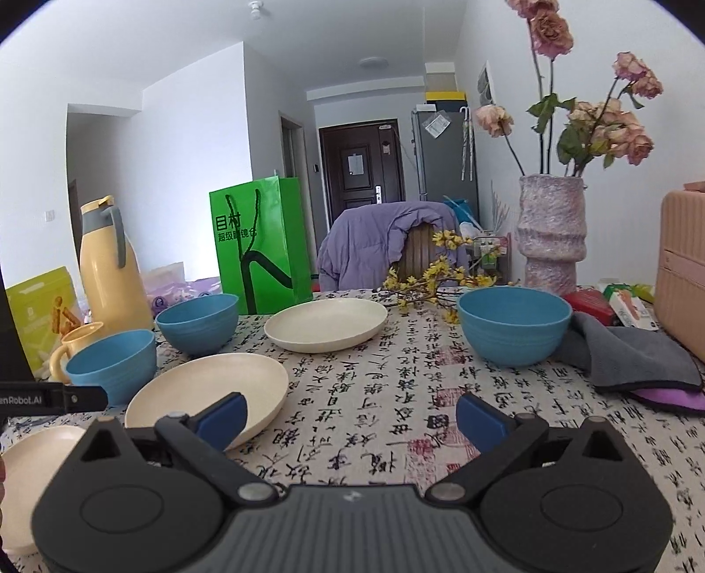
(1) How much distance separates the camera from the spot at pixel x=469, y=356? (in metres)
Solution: About 0.40 meters
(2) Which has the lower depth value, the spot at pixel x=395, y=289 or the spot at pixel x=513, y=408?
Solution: The spot at pixel x=513, y=408
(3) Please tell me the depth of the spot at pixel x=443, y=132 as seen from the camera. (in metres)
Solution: About 2.63 meters
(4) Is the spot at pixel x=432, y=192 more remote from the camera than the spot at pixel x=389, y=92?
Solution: No
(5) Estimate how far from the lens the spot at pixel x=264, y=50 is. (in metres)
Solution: About 2.41 meters
